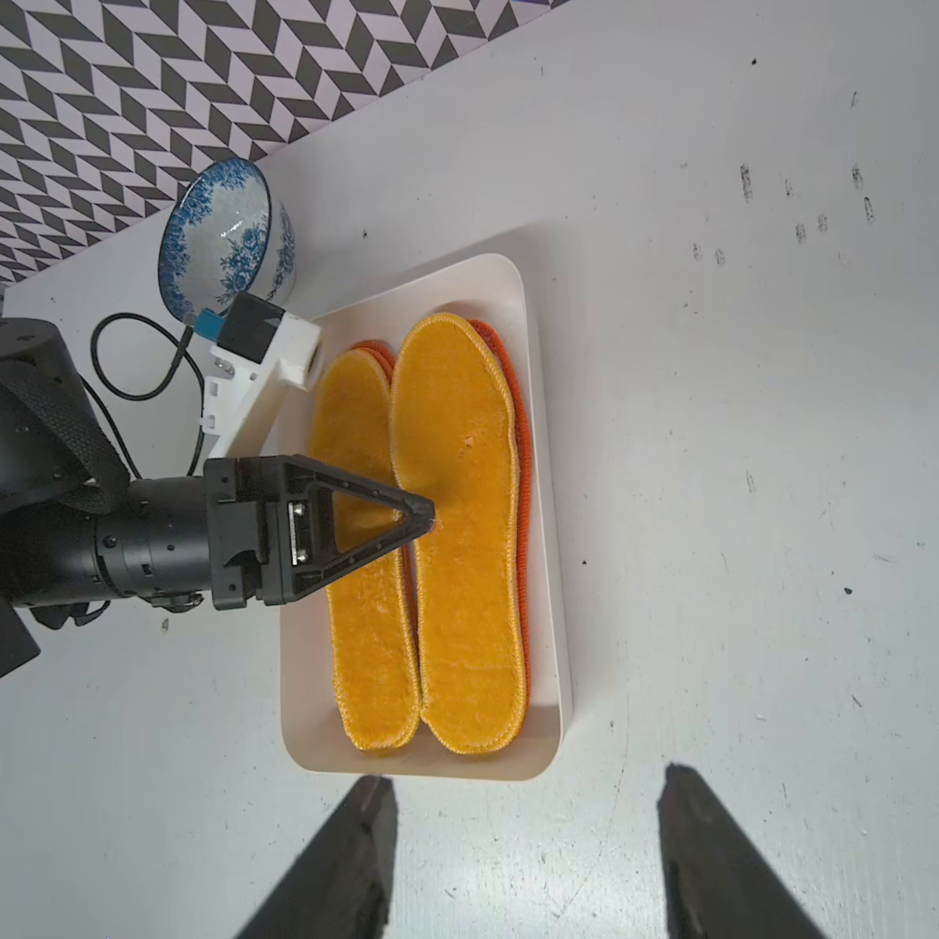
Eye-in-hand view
1. The orange-edged insole at pixel (523, 456) — how far ahead of the fingertips along the approach axis?
Ignoring sideways offset, the orange-edged insole at pixel (523, 456) is ahead of the fingertips along the gripper's pointing direction by 0.223 m.
2. How far to the left or right of where the gripper is pointing is the orange-edged insole at pixel (523, 456)?
Measured left/right from the fingertips, the orange-edged insole at pixel (523, 456) sits 0.019 m to the right.
